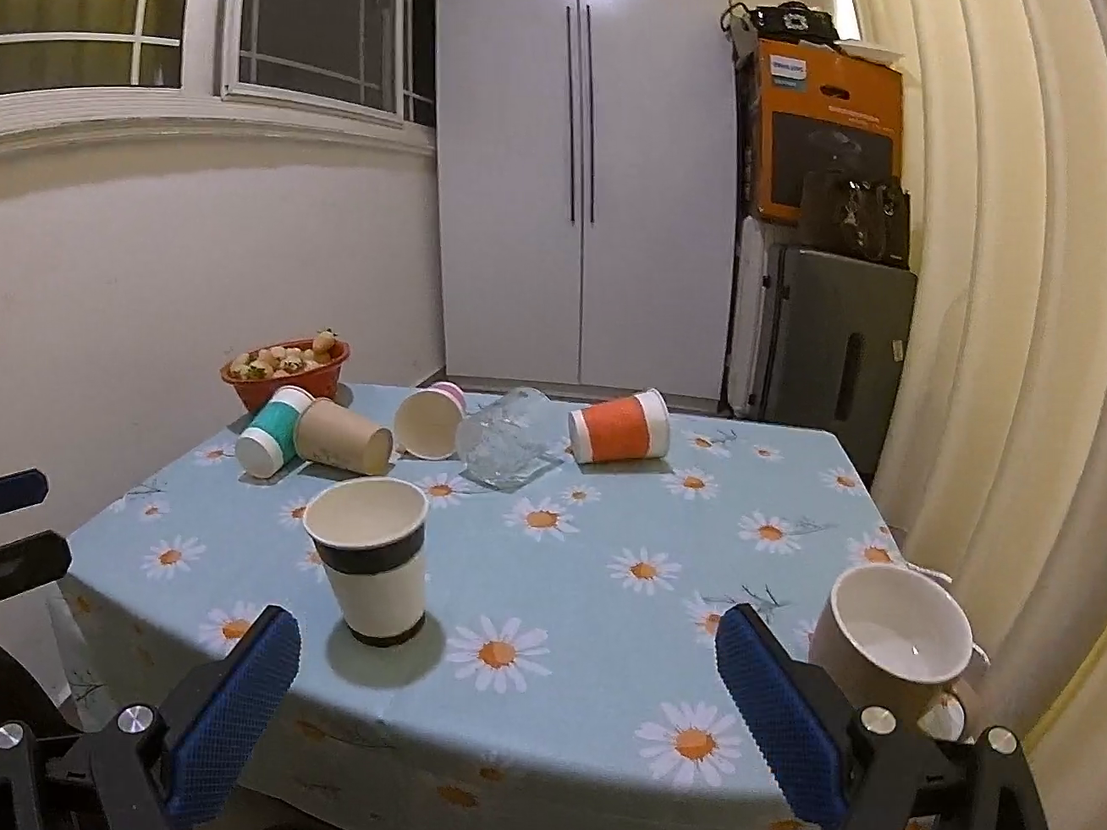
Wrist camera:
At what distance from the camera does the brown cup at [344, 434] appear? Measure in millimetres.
Maybe 494 millimetres.
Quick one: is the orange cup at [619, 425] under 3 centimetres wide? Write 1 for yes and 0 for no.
0
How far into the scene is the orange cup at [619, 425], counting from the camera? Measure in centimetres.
49.7 centimetres.
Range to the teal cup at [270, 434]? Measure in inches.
About 19.5 inches.
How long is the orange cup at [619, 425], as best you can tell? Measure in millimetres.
It comes to about 98 millimetres.
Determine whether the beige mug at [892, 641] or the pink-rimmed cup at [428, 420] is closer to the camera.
It's the beige mug.
